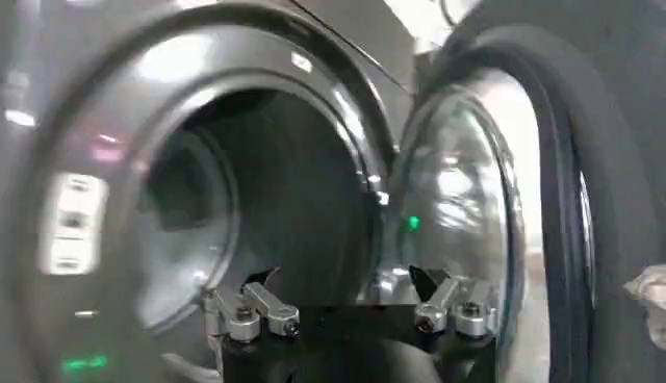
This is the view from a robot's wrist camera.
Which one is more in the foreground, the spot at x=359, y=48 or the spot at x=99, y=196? spot at x=99, y=196
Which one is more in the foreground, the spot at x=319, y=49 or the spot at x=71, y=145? spot at x=71, y=145
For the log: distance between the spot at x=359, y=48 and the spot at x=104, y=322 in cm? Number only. 51.5
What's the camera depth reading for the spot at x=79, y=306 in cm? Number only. 30.2
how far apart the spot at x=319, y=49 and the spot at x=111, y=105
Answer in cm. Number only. 30.3
